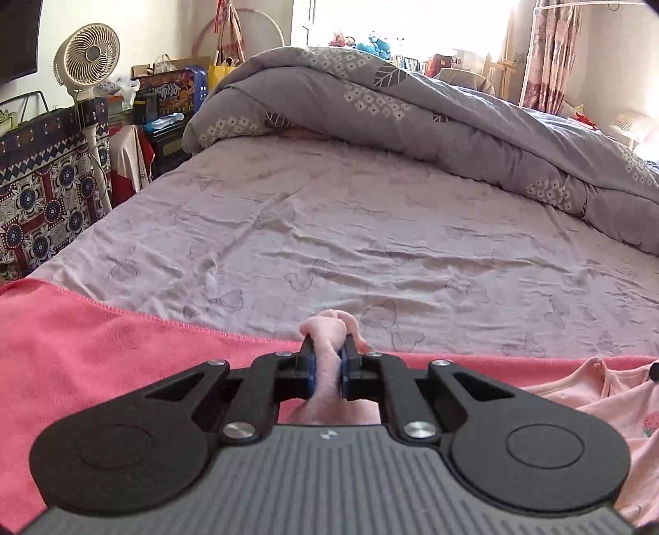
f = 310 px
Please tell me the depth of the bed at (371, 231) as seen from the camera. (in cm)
37.5 cm

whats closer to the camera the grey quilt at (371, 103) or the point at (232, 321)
The point at (232, 321)

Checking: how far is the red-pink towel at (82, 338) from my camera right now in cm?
18.1 cm

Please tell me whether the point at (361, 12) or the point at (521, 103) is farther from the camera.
The point at (361, 12)

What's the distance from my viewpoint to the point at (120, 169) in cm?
111.4 cm

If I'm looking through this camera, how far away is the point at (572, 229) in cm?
49.7 cm

